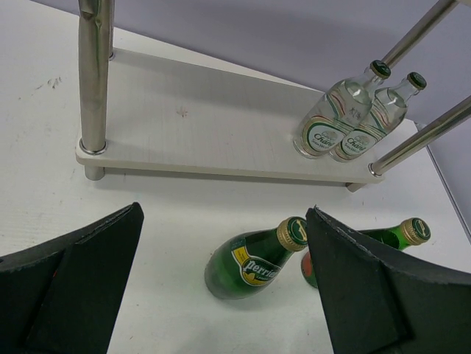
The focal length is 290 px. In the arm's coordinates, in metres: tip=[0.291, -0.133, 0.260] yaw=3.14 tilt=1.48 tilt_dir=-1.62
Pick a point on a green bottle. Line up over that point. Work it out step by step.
Green bottle: pixel (243, 267)
Where the gripper would land: (146, 299)
Error right in the picture ≈ 0.074 m
Error up in the picture ≈ 0.017 m
Picture right, in the arm's axes = (cos(yaw), sin(yaw)) = (cos(3.14), sin(3.14)) = (-1.000, 0.002)
Picture up, in the arm's axes = (-sin(yaw), cos(yaw)) = (-0.002, -1.000)
Move = error right * picture right + error up * picture up = 0.074 * (-1.000, 0.002) + 0.017 * (-0.002, -1.000) = (-0.074, -0.017) m
New position = tip + move = (0.291, -0.133) + (-0.074, -0.017) = (0.217, -0.150) m
Length of the move = sqrt((-0.074)^2 + (-0.017)^2) = 0.076 m
Lined up before moving (within 0.02 m)? 0.076 >= 0.02, so no
